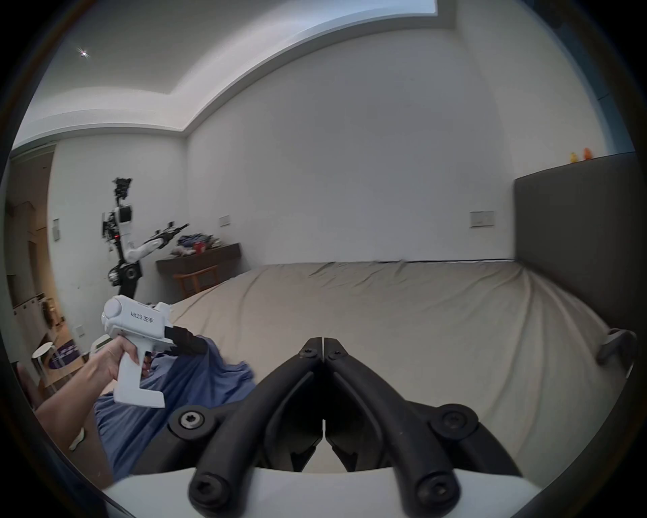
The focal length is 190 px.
Query: What's the camera's distance to the point at [438, 137]?
Result: 89 centimeters.
Query: What's the depth of the point at [369, 194] in this frame?
Result: 118 centimeters.
Query: Could you estimate how far the point at [465, 284] is from the camera?
Result: 68 centimeters.
Query: Roughly how much farther back than the point at [459, 209] is the point at [235, 102]?
Result: 46 centimeters.
Query: If I drew a straight line from the point at [388, 287] to the point at [459, 209], how long would it be?
Result: 71 centimeters.
